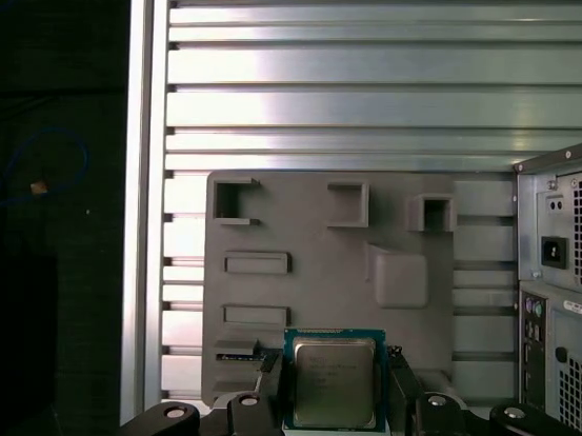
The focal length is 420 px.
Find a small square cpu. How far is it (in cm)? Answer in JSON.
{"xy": [337, 364], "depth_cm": 15.1}
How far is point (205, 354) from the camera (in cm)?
36.7
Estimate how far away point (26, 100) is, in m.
1.27
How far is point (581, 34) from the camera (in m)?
0.37
